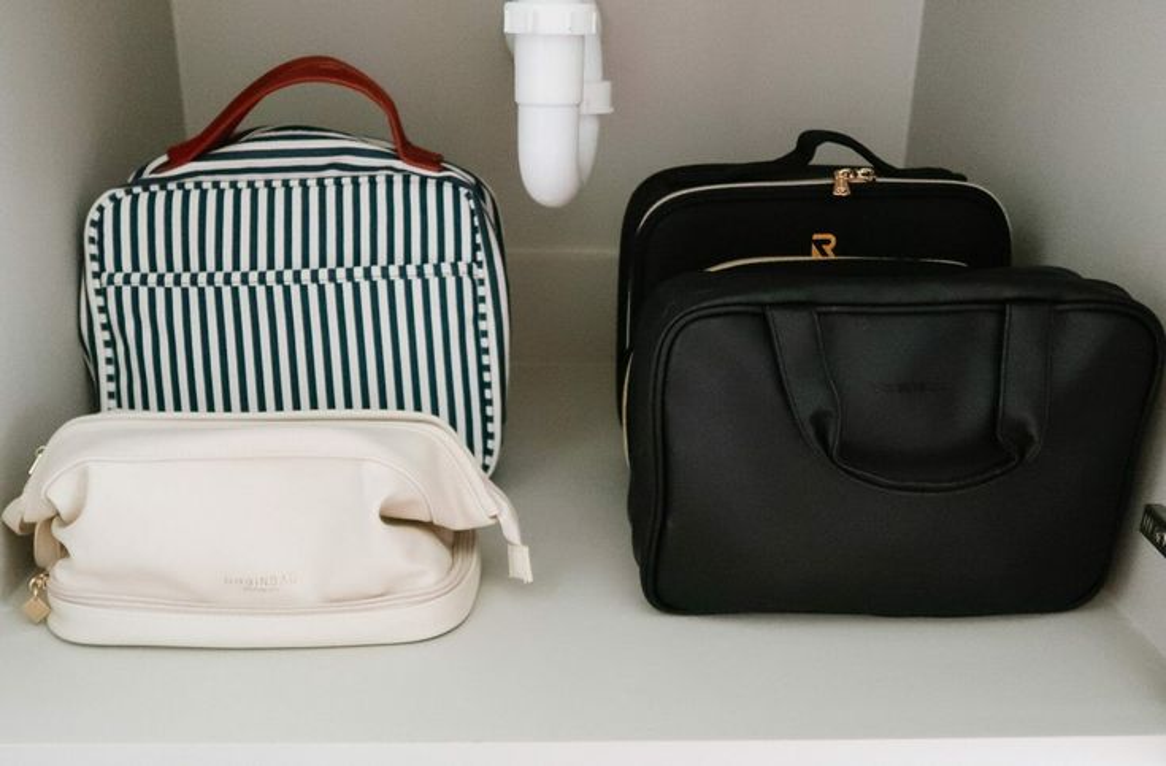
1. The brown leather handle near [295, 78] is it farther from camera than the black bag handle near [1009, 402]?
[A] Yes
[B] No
A
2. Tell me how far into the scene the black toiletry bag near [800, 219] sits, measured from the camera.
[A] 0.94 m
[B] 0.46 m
A
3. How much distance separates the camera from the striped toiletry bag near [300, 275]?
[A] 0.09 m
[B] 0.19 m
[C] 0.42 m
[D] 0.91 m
D
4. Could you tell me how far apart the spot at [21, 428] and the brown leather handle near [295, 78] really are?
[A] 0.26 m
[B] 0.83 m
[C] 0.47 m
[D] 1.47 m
A
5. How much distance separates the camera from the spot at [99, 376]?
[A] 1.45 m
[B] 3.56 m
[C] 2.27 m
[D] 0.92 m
D
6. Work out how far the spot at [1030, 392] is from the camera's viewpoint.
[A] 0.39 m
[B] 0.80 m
B
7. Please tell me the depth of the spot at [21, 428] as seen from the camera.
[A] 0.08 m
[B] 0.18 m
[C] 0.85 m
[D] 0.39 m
C
